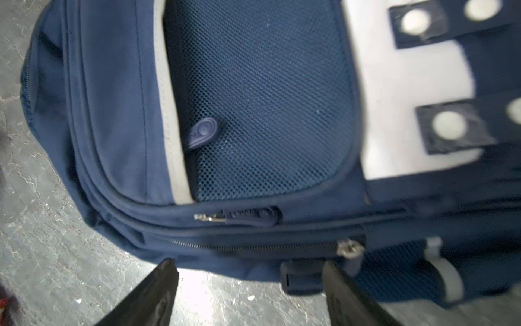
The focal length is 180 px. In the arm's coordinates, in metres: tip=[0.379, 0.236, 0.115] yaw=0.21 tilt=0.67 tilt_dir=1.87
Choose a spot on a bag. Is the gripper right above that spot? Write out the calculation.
Bag: pixel (395, 74)
Where the gripper would land: (251, 253)
Error right in the picture ≈ 0.079 m
Error up in the picture ≈ 0.093 m
Picture right, in the arm's axes = (cos(yaw), sin(yaw)) = (cos(0.21), sin(0.21)) = (0.978, 0.208)
Picture up, in the arm's axes = (-sin(yaw), cos(yaw)) = (-0.208, 0.978)
Move = error right × picture right + error up × picture up = 0.079 × (0.978, 0.208) + 0.093 × (-0.208, 0.978) = (0.058, 0.107) m
Target = tip + move = (0.379, 0.236) + (0.058, 0.107) = (0.437, 0.343) m
Distance to move = √(0.058² + 0.107²) = 0.122 m
Lined up (within 0.02 m)? 0.122 ≥ 0.02, so no
